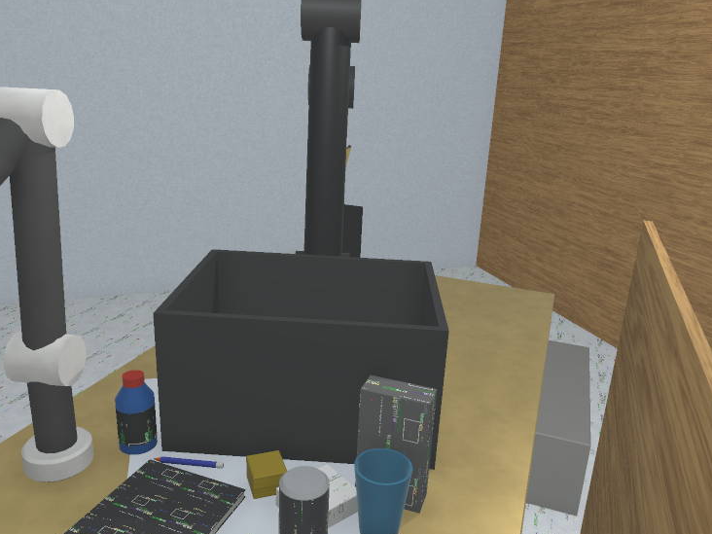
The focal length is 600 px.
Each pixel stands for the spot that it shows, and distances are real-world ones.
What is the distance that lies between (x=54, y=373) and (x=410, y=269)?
59.3 centimetres

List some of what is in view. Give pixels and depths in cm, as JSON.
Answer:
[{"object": "bottle", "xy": [135, 414], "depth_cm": 85.4}, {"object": "pen", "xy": [190, 462], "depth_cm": 85.3}, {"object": "box", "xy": [399, 427], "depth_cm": 76.0}, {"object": "block", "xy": [265, 473], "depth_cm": 79.5}]

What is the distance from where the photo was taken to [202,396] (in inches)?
33.58

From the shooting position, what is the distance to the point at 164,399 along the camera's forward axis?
85.7cm

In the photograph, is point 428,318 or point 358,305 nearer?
point 428,318

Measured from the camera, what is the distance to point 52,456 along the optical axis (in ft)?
2.65

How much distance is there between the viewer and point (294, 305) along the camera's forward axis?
3.658ft

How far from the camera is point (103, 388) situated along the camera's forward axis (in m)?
1.04

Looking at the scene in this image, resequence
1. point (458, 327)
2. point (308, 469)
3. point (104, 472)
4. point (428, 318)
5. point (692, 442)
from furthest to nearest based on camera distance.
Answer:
1. point (458, 327)
2. point (428, 318)
3. point (104, 472)
4. point (692, 442)
5. point (308, 469)

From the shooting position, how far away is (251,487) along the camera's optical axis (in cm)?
80.7

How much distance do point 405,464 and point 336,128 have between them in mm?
685

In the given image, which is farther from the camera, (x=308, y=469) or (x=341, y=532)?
(x=341, y=532)

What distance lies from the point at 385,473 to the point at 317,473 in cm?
14.5

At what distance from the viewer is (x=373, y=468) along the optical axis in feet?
2.49

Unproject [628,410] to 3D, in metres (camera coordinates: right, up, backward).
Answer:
(0.560, -0.296, -1.246)

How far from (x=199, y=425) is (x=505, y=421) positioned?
49.4 centimetres

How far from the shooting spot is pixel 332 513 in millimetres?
751

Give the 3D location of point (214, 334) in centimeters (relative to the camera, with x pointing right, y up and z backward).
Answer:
(-19.3, -9.2, -82.1)
